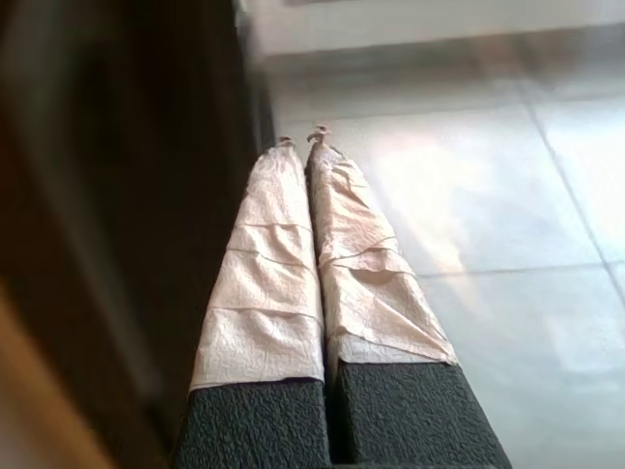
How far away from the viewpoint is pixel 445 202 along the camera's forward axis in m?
1.46

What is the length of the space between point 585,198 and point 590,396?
0.48 metres

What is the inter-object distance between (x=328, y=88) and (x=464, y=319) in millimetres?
747

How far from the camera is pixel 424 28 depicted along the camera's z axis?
1580 millimetres

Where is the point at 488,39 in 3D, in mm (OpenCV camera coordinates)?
(455, -509, 1658)

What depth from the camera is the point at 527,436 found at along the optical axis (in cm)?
113.0

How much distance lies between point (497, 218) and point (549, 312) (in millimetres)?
245

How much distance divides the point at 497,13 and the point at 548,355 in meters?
0.85

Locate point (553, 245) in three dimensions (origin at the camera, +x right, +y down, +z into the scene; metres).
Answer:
(0.505, 0.022, 1.377)

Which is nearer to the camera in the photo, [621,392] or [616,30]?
[621,392]

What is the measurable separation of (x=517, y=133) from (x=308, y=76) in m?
0.55

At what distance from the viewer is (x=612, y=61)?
1702 mm

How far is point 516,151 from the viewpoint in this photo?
1551 millimetres

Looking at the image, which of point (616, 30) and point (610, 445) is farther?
point (616, 30)

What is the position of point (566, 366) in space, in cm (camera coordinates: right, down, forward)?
(46.1, 24.0, 120.9)

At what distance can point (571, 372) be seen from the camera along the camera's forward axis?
1.20 meters

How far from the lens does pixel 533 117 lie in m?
1.62

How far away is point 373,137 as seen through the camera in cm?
159.6

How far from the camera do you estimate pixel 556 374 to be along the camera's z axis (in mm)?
1198

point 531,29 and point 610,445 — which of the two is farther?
point 531,29

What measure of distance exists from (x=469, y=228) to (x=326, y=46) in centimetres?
58.6
